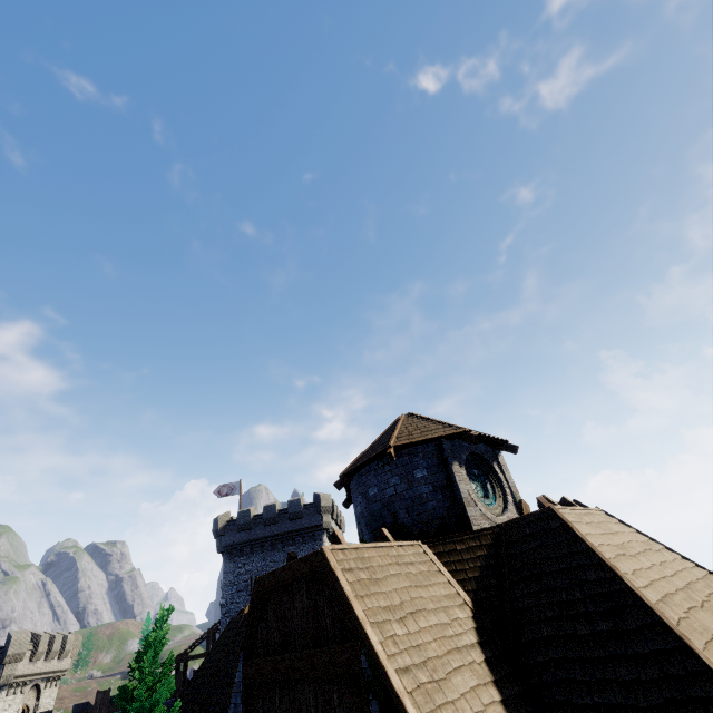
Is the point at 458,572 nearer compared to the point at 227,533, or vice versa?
the point at 458,572

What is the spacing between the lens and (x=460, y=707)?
17.9ft

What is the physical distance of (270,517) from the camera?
3441cm

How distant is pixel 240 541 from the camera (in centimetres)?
3384

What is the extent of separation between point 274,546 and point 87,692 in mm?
81754

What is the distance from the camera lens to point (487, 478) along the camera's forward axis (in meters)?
11.9

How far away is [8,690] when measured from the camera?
2945cm

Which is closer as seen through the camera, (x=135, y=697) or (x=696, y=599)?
(x=696, y=599)

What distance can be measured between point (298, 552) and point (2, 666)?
2506 centimetres

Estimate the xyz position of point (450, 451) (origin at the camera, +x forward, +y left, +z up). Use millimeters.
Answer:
(10898, -2878, -2912)

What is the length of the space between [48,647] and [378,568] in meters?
45.9

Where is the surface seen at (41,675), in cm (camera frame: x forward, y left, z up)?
(3312, 2924, -2966)

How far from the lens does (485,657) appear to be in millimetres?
6562

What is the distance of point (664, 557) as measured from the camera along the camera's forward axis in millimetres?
8508

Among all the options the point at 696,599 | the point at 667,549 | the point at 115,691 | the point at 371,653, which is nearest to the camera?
the point at 371,653

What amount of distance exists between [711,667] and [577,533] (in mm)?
2713

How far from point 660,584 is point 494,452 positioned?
19.9 feet

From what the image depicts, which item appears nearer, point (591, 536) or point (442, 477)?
point (591, 536)

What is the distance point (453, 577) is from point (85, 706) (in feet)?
147

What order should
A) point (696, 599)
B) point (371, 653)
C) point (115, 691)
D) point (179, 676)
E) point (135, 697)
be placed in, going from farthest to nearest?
point (115, 691), point (179, 676), point (135, 697), point (696, 599), point (371, 653)

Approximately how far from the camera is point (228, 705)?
27.6 feet

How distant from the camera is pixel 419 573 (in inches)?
316

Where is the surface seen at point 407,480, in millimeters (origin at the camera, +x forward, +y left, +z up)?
(10688, -1520, -3724)
